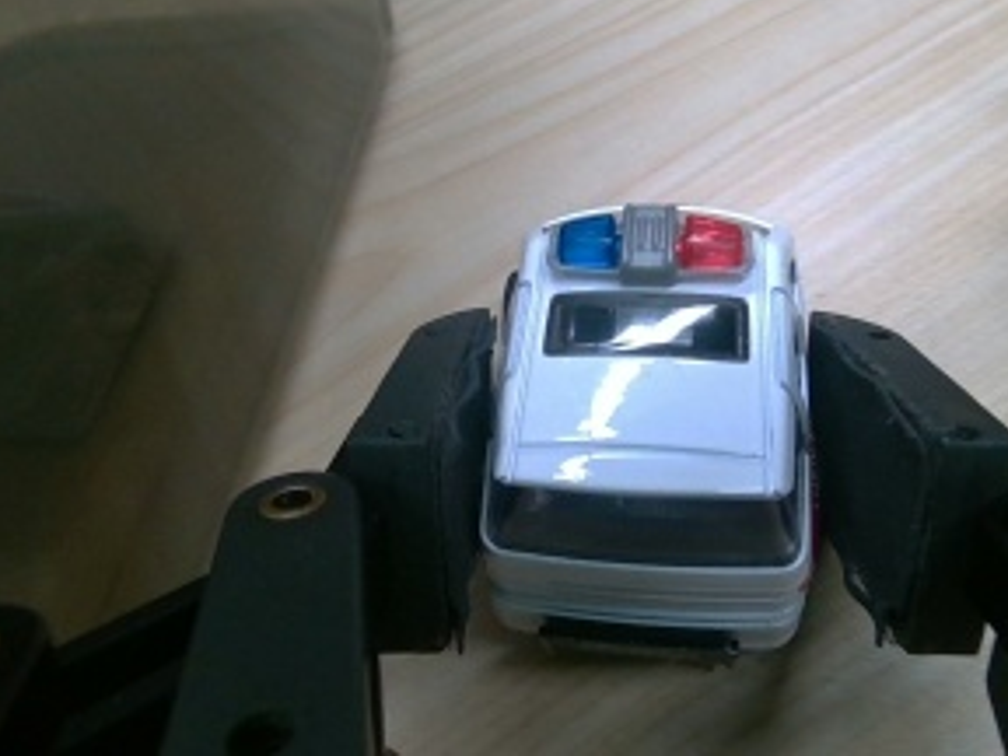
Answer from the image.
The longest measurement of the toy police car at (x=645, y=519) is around 49 mm.
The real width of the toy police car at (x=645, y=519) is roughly 31 mm.
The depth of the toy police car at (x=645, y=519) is 76 mm.
